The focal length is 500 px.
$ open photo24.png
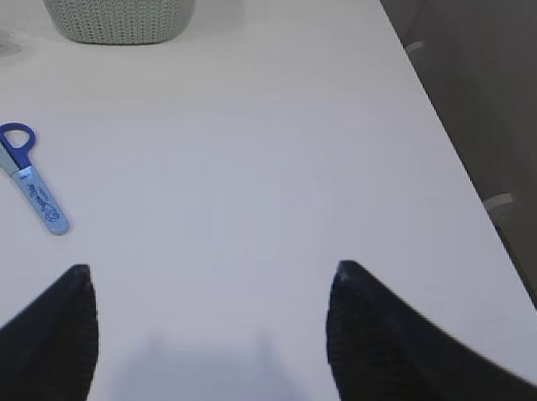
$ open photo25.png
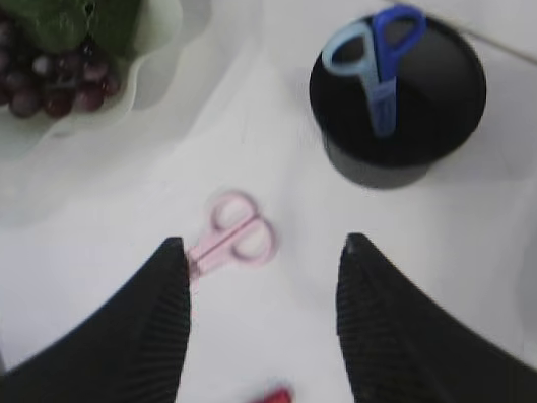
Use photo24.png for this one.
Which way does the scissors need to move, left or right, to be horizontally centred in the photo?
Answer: right
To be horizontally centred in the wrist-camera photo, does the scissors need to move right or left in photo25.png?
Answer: left
